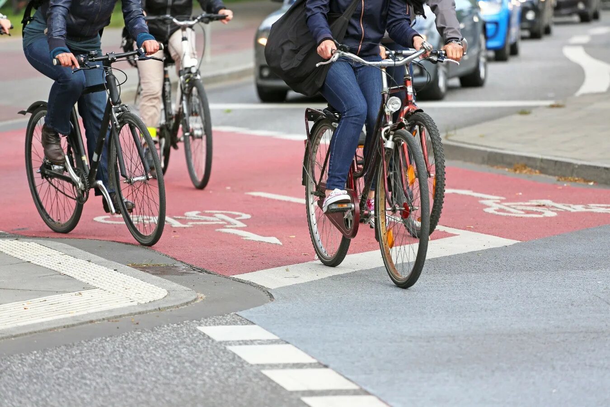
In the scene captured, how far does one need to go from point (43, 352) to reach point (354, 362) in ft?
4.23

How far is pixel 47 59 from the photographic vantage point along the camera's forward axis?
44.2 feet

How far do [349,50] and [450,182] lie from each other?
731 cm

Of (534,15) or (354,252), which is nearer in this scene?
(354,252)

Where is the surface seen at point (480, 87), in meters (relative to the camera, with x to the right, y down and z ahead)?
(2.77, -1.84, 34.00)

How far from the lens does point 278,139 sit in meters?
24.6

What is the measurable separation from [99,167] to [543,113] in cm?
1266

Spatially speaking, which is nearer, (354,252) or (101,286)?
(101,286)

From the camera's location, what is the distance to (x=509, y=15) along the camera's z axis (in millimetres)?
41844

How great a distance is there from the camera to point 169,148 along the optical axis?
19.2 meters

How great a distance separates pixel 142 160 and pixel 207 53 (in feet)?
102

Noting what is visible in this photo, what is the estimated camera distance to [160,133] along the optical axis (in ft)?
62.6

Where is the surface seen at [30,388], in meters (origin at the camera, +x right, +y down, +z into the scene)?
(-1.01, 0.68, 7.94)

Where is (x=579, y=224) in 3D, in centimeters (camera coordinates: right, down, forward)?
(188, 14, 1472)

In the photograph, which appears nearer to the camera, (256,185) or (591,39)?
(256,185)

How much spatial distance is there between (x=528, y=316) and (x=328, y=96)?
2281mm

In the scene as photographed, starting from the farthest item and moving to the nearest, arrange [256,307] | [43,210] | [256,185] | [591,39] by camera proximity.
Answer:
[591,39] > [256,185] > [43,210] > [256,307]

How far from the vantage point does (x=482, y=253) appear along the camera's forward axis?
12.8 m

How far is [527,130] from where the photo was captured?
76.0ft

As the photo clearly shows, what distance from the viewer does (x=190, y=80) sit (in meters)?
18.1

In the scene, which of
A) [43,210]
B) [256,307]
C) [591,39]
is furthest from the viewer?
[591,39]

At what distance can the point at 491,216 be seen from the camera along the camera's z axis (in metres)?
15.4

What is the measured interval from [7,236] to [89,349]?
5395 millimetres
